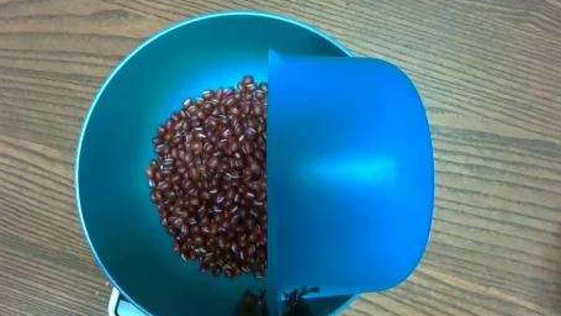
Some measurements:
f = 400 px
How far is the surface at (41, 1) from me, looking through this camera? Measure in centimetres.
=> roughly 31.0 cm
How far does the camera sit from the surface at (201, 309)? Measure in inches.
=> roughly 8.6 in
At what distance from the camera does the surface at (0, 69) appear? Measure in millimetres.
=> roughly 309 mm
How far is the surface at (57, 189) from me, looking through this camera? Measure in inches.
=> roughly 12.0 in
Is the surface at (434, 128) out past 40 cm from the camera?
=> no
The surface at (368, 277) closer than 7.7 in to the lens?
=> yes
